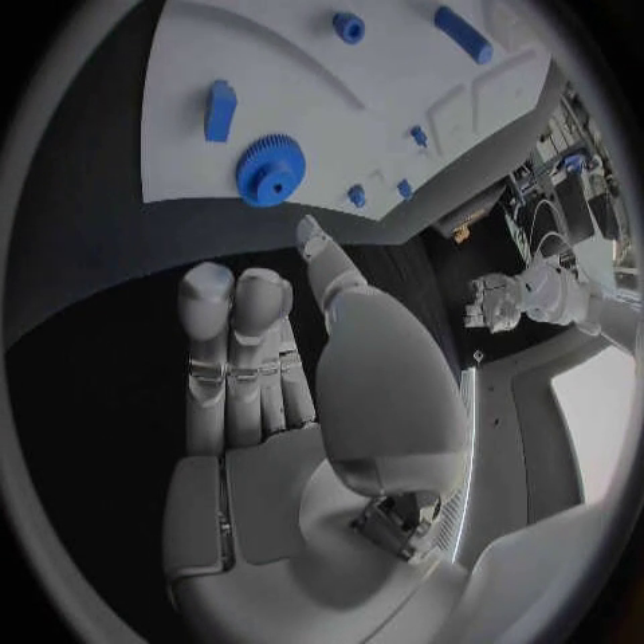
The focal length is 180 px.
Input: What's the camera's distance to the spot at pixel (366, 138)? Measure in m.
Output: 0.143
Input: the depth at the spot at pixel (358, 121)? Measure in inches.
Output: 4.7
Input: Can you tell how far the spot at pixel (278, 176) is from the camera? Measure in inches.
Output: 4.8
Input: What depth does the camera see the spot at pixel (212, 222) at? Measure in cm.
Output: 16.2
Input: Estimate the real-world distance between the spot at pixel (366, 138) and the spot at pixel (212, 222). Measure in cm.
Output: 17.4
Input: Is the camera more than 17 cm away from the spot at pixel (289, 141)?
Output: nope
